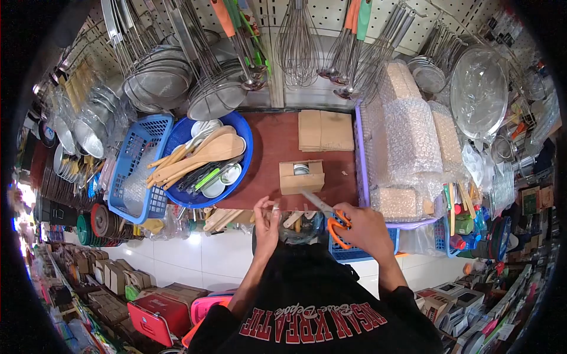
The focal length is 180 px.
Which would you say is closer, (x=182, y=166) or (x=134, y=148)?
(x=182, y=166)

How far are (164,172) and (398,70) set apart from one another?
72.2cm

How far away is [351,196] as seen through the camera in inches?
24.09

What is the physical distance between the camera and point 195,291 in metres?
1.177

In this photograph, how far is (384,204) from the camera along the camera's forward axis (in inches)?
17.26

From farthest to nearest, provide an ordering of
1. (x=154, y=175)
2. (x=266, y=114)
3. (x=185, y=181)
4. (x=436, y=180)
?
1. (x=266, y=114)
2. (x=185, y=181)
3. (x=154, y=175)
4. (x=436, y=180)

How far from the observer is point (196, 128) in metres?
0.565

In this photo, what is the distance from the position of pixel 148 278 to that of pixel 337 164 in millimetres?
2006

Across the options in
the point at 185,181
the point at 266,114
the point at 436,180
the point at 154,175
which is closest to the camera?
the point at 436,180

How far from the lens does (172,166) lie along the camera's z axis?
47.4 centimetres

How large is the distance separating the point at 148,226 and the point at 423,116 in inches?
52.53

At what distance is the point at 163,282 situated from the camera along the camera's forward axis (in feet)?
3.894

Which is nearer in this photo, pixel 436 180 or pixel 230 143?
pixel 436 180

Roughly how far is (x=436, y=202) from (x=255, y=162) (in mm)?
667

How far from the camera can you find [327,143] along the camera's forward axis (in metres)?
0.643

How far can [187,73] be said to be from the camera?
0.975ft

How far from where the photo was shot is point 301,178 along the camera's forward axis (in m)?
0.513

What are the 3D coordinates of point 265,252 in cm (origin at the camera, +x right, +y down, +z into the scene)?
(-5.9, 17.2, 39.5)

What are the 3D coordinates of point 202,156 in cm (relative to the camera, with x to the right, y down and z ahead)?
(-28.0, -6.9, 52.4)

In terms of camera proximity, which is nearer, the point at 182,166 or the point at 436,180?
the point at 436,180

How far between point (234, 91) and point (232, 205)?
0.366 m

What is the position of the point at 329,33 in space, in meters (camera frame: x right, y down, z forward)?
(0.098, -0.372, 0.348)

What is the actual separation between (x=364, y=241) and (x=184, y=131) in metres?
0.702
